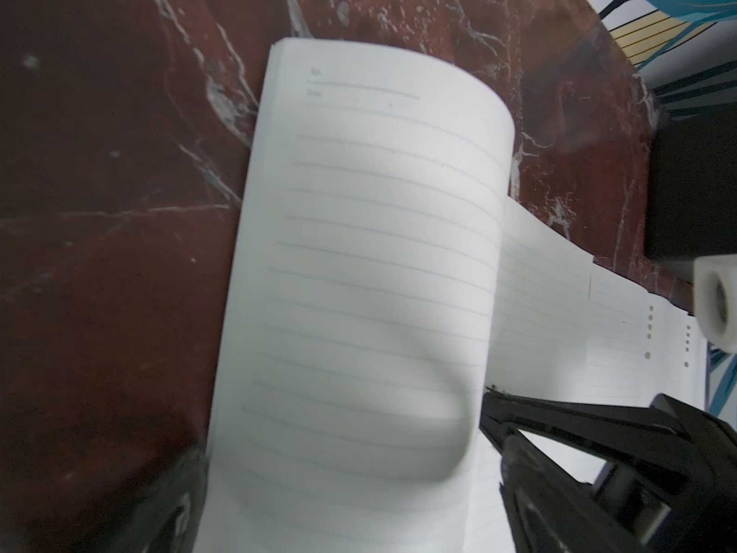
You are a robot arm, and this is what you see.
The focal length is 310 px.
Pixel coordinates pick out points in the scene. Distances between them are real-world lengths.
What's the as-the-crow-flies distance from the point at 620,426 to the point at 46,364? Reply in plain English.
Approximately 0.221 m.

What's the as-the-crow-flies distance from the point at 615,70 to the point at 103,83? Reply in plain English.
Approximately 0.393 m.

What's the as-the-crow-flies distance from the point at 193,155 to the point at 672,33? Reply in plain English.
Approximately 0.480 m.

Range to the point at 615,70? Reply in plain English.
Roughly 0.297 m from the viewpoint.

What is the distance between the camera and the point at 103,83? Reply in plain English.
Maybe 0.081 m.

Which is closer to where the photo was taken from, the point at 620,426 or the point at 672,33? Reply in plain English.
the point at 620,426

how about the point at 395,111, is it farther than 0.24 m from the camera
Write 1 for yes and 0 for no.
0

